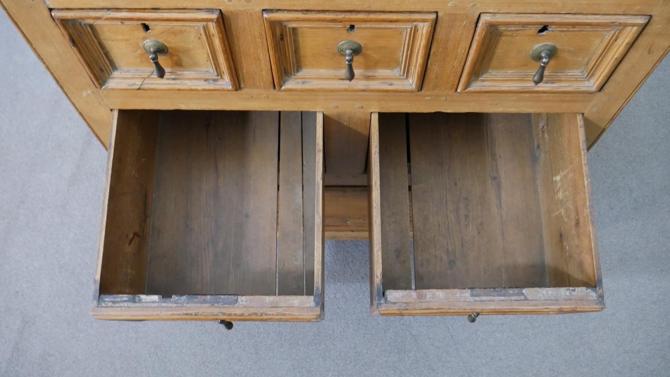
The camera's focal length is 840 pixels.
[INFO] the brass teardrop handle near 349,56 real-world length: 0.07 m.
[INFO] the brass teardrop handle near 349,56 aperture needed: 0.04 m.
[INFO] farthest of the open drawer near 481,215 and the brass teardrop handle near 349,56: The open drawer.
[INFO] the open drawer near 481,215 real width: 0.39 m.
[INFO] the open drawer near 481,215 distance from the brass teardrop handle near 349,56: 0.51 m.
